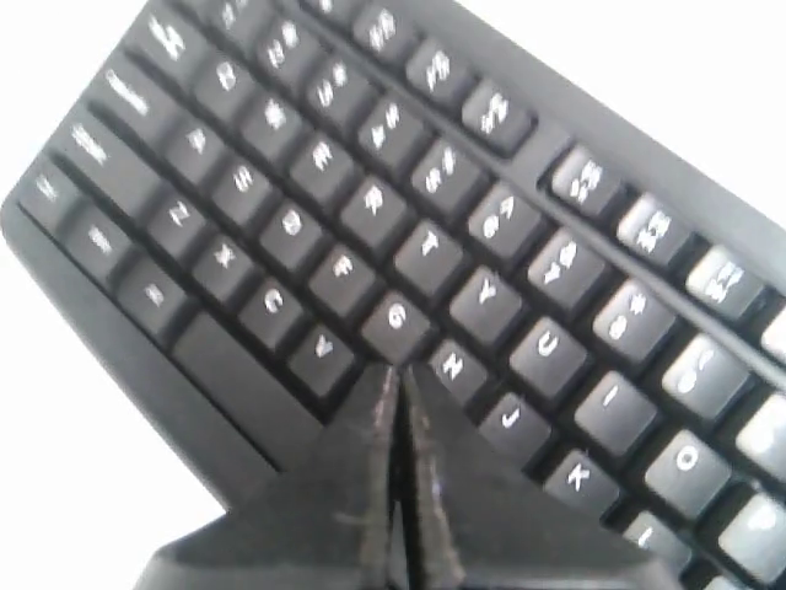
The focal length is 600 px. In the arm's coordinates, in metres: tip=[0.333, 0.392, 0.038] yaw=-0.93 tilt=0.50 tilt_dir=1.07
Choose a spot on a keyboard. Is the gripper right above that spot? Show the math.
Keyboard: pixel (287, 193)
Where the gripper would land: (425, 416)
Offset right in the image ≈ -0.040 m
Offset up in the image ≈ 0.058 m
Image right, in the arm's axes = (cos(yaw), sin(yaw)) = (cos(-0.93), sin(-0.93)) = (0.598, -0.802)
Image up, in the arm's axes = (-sin(yaw), cos(yaw)) = (0.802, 0.598)
Move = offset right × image right + offset up × image up = -0.040 × (0.598, -0.802) + 0.058 × (0.802, 0.598) = (0.023, 0.067) m
Goal = tip + move = (0.333, 0.392) + (0.023, 0.067) = (0.356, 0.459) m
Length of the move = √(0.023² + 0.067²) = 0.071 m
Lined up (within 0.02 m)? 0.071 ≥ 0.02, so no
